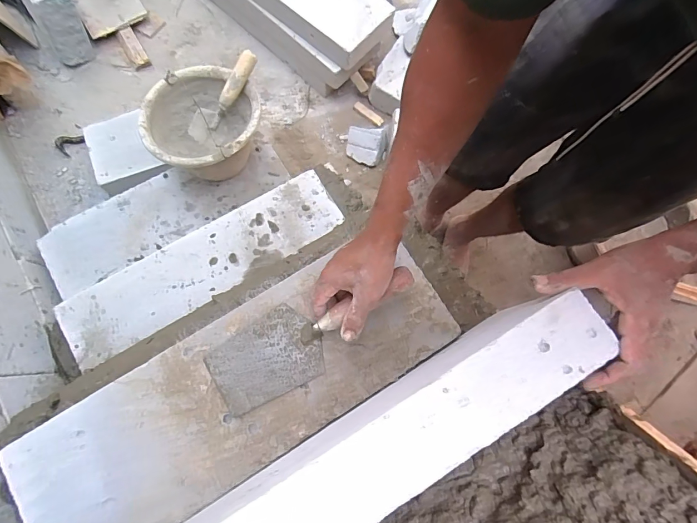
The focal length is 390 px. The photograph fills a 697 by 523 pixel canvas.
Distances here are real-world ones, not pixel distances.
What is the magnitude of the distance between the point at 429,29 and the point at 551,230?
0.553 metres

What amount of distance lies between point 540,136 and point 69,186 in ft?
4.267

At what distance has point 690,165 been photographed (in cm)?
53.4

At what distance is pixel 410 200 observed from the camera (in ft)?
1.436

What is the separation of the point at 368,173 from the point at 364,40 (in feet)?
1.206

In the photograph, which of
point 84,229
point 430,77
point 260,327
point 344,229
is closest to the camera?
point 430,77

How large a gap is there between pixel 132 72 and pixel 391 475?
1.498m

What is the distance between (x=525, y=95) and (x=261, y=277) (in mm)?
489

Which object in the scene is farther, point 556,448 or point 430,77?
point 556,448

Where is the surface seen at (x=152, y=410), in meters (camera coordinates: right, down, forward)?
(-0.263, 0.200, 0.517)

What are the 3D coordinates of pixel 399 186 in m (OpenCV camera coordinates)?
(0.054, -0.081, 0.429)

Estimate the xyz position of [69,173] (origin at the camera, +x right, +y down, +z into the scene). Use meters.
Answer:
(-0.877, -0.276, 1.211)

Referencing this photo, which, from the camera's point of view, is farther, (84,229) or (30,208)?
(30,208)

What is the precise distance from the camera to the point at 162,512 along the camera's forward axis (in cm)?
48.5

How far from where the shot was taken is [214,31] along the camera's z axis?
4.568ft

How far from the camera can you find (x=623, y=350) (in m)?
0.397

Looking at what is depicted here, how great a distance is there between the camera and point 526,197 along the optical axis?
2.682ft

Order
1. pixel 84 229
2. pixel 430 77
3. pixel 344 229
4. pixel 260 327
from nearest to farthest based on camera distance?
pixel 430 77 < pixel 260 327 < pixel 344 229 < pixel 84 229

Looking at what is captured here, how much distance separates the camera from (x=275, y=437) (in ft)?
1.702

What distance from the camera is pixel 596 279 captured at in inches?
16.27

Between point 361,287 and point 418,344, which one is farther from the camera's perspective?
point 418,344

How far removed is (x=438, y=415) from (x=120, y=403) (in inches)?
16.45

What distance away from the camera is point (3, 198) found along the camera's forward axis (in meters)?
1.002
